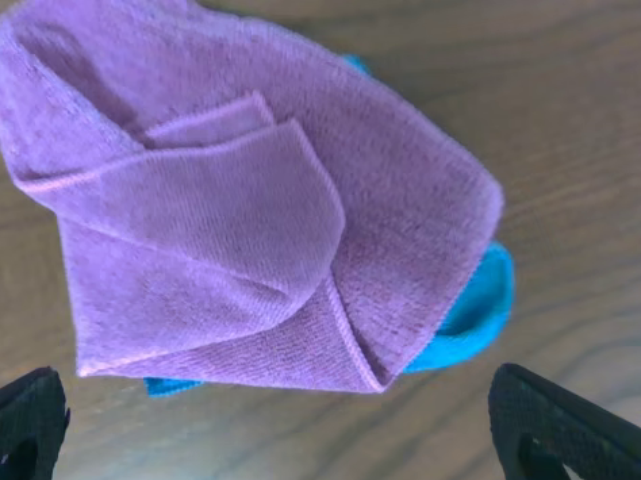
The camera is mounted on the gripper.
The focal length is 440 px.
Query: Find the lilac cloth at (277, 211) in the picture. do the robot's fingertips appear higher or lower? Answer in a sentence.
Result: In the picture, the robot's fingertips appear lower than the lilac cloth at (277, 211).
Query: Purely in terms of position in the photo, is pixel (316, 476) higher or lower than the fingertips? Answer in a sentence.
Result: In the photo, pixel (316, 476) appears lower than the fingertips.
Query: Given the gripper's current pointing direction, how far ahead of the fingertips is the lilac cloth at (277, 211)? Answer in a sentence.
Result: I'd say 4.1 inches.
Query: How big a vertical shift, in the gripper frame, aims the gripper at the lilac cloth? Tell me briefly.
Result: 0.2 inches up in the tool frame.
